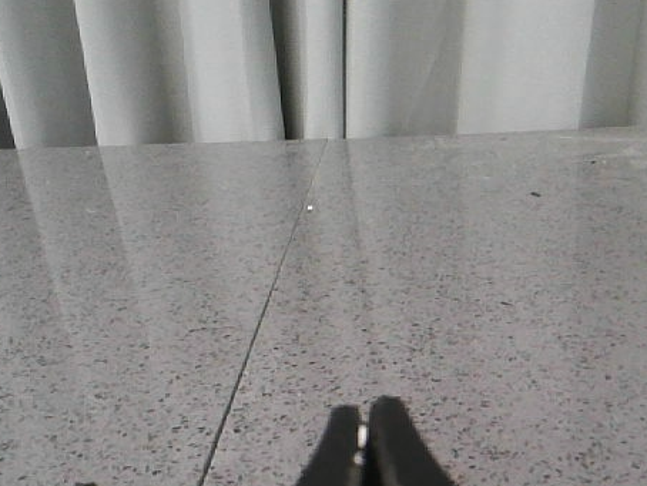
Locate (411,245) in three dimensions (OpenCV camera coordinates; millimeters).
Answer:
(54, 2, 428)

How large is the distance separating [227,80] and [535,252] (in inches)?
15.48

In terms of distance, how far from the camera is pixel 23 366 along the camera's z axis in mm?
327

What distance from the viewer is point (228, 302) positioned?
373 mm

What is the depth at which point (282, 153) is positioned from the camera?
65.5 cm

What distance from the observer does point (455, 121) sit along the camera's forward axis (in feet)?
2.334

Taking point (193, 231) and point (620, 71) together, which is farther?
point (620, 71)

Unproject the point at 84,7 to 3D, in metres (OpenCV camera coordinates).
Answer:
(-0.218, -0.215, 0.668)

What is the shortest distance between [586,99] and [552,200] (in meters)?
0.231

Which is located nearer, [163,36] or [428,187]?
[428,187]

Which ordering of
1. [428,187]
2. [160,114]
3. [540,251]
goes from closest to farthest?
[540,251] < [428,187] < [160,114]

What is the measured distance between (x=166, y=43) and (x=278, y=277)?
391 mm

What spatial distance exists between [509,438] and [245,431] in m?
0.099

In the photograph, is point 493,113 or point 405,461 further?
point 493,113

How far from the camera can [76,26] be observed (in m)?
0.724

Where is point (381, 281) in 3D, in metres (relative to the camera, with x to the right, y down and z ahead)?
(0.032, 0.021, 0.384)

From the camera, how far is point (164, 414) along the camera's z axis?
0.932 ft

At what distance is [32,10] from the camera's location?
0.699 metres

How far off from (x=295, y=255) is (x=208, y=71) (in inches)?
12.99

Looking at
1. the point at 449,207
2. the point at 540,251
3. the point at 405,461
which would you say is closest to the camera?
the point at 405,461

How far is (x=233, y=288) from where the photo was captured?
39.0cm

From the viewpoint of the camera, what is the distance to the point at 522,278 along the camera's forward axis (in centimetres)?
37.4

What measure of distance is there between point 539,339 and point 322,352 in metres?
0.099
